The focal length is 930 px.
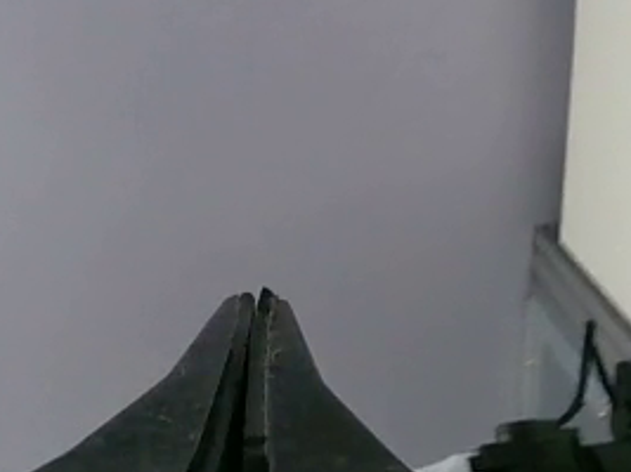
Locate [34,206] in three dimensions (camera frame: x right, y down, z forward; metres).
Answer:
(-0.239, -0.025, 0.780)

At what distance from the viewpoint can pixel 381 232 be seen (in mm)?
853

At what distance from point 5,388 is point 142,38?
35.5 cm

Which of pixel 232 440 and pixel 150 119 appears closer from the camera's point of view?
pixel 232 440

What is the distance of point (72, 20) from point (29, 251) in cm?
20.8

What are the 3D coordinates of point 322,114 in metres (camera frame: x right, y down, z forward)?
(0.006, -0.105, 0.796)

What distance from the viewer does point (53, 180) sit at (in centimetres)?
77.2

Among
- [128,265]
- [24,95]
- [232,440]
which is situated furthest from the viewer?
[128,265]

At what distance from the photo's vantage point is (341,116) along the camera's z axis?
31.48 inches

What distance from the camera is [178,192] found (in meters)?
0.800

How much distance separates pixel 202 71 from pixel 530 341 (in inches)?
16.38

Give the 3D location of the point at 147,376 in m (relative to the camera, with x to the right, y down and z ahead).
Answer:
(-0.159, 0.132, 0.879)

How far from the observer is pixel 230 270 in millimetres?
842

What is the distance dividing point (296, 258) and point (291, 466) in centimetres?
76.8

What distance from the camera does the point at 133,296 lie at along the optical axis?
0.835 m

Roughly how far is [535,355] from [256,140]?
13.85 inches

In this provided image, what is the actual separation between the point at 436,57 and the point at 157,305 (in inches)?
13.04

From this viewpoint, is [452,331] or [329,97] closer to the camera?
[329,97]

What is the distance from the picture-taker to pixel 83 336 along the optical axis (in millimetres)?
848

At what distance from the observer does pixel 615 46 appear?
68.1cm

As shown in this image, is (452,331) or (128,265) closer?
(128,265)

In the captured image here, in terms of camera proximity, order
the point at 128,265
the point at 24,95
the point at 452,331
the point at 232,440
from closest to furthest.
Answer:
the point at 232,440 → the point at 24,95 → the point at 128,265 → the point at 452,331

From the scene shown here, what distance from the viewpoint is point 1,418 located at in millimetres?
870
